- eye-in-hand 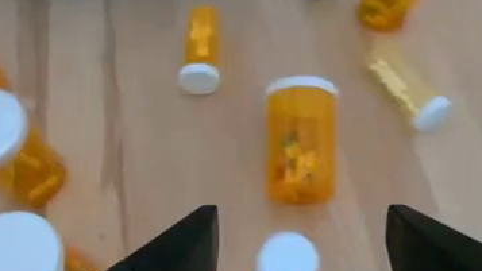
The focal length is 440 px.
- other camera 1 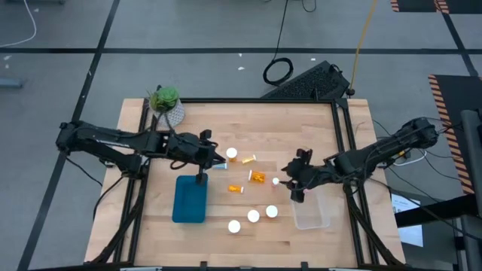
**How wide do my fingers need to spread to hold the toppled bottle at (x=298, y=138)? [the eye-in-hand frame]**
1.6 inches

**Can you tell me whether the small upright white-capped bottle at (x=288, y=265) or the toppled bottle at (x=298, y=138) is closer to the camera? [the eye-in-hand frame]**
the small upright white-capped bottle

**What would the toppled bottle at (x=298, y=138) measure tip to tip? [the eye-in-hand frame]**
2.9 inches

